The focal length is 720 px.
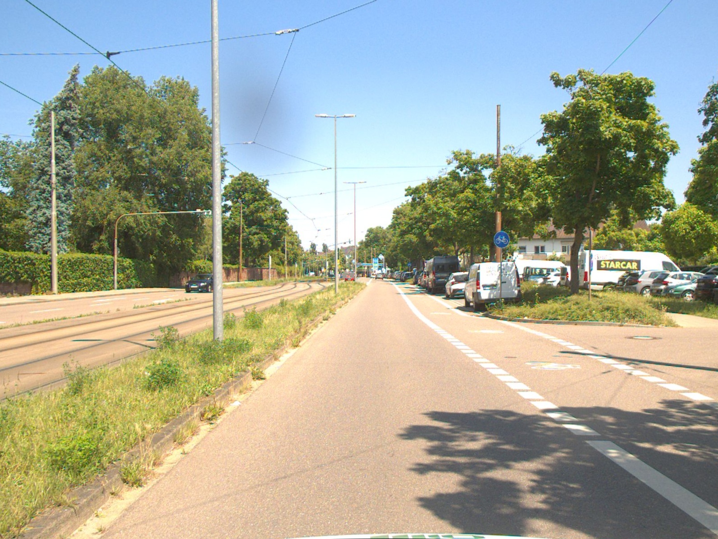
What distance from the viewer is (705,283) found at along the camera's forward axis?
30.0 meters

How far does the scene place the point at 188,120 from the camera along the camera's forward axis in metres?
61.8

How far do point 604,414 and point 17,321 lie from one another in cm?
2205

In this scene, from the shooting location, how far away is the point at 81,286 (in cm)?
4927

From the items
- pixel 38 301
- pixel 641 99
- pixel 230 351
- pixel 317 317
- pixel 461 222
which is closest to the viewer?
pixel 230 351

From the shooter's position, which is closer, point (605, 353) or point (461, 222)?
point (605, 353)

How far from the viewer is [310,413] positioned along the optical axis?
26.1 ft

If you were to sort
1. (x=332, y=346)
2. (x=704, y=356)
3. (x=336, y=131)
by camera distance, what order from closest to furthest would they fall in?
1. (x=704, y=356)
2. (x=332, y=346)
3. (x=336, y=131)

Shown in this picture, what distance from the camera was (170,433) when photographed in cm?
638

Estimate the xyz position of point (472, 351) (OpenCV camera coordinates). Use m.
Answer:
(2.24, 1.53, 14.24)

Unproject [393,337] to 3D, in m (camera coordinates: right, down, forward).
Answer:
(0.80, 1.50, 16.86)

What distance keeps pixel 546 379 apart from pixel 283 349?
4.89m

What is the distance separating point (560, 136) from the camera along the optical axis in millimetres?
24273

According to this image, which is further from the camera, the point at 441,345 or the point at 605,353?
the point at 441,345

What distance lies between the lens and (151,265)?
207ft

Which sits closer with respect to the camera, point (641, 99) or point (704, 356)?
point (704, 356)

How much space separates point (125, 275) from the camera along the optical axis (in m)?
57.3

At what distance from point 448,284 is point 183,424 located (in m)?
37.0

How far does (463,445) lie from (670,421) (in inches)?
104

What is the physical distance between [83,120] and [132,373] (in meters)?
58.0

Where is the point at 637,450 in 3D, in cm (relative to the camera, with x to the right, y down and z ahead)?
(249, 154, 638)

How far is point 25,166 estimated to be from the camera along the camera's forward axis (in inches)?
2216

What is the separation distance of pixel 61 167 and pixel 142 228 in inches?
382
